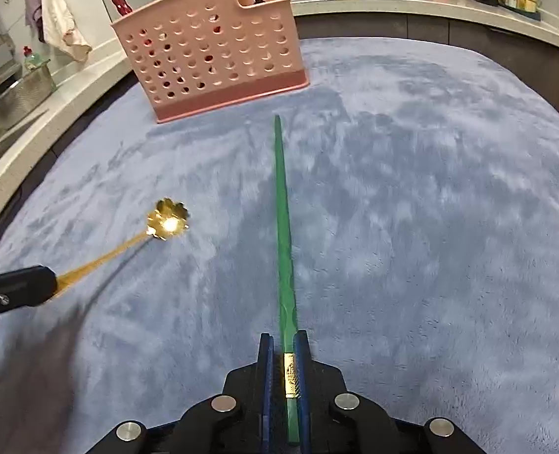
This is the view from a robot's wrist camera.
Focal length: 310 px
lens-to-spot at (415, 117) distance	9 inches
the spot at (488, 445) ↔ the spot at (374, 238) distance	5 inches
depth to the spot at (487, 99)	9 inches
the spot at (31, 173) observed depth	15 inches
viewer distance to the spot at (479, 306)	5 inches
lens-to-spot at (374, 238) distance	6 inches
